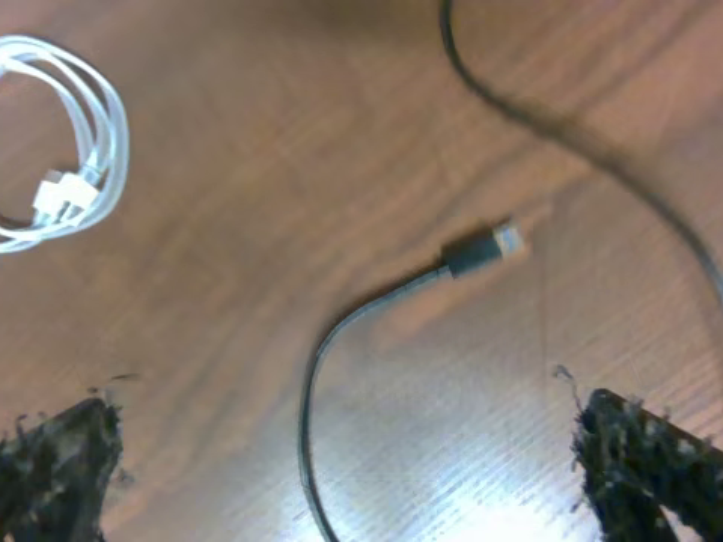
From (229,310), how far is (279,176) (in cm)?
7.9

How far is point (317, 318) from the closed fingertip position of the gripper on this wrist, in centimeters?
17.4

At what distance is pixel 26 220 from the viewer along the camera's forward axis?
0.899 ft

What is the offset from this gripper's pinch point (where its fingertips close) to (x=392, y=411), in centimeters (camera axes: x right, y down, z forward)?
(2.2, 4.2, 17.4)

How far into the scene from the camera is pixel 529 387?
0.862 feet

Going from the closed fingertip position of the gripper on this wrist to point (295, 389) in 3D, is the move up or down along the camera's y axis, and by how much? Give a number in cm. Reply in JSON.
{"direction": "down", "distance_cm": 3.1}

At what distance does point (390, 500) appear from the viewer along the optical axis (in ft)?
0.892

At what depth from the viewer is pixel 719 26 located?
0.246m

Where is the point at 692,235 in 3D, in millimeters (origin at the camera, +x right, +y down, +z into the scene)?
(166, -18, 252)

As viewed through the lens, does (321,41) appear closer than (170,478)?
Yes

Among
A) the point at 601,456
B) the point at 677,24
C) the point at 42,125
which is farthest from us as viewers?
the point at 42,125

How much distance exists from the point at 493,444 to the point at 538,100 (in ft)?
0.598

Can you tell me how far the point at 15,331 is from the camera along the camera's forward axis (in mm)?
279

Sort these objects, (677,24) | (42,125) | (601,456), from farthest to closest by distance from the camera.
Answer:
(42,125)
(677,24)
(601,456)

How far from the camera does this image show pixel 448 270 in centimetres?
25.9

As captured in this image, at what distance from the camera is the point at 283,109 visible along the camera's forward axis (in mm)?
261

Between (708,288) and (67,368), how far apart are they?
353mm

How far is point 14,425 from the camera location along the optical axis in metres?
0.283

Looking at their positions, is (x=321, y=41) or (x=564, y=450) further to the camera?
(x=321, y=41)

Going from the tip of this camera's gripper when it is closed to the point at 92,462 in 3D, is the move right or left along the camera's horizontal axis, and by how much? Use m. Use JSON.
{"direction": "left", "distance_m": 0.041}

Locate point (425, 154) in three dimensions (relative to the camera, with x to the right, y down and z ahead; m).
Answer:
(0.033, -0.061, 0.258)

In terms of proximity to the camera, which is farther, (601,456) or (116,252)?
(116,252)

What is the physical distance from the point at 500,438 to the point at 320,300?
0.400 ft

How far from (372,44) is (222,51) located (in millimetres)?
82

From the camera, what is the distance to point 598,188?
254 mm

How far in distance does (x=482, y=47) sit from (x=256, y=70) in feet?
0.391

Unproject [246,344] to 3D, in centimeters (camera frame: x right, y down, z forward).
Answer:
(-6.5, 4.1, 27.1)
